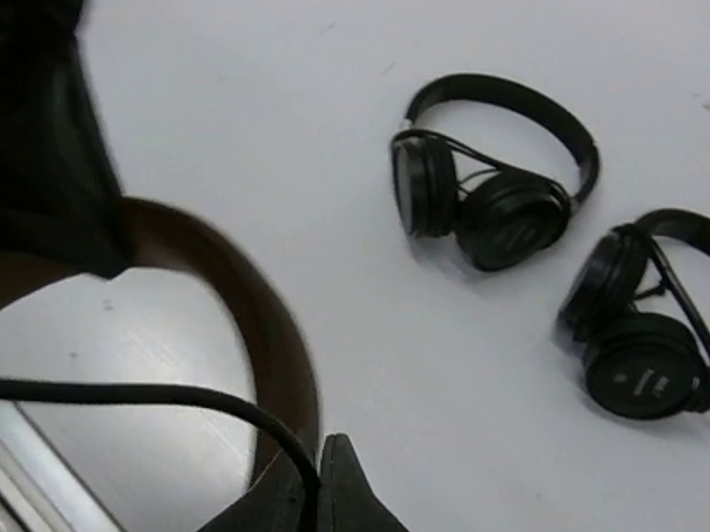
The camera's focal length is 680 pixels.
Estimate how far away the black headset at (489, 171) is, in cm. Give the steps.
Physical span ~ 13.1 cm
Edge pixels: (403, 128), (573, 213)
Apparent span = sqrt((573 - 403)**2 + (213 - 128)**2) = 190 px
Depth = focal length * physical span / apparent span = 680 * 13.1 / 190 = 46.9 cm
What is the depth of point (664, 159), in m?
0.529
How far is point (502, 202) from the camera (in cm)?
42.7
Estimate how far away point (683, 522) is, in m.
0.420
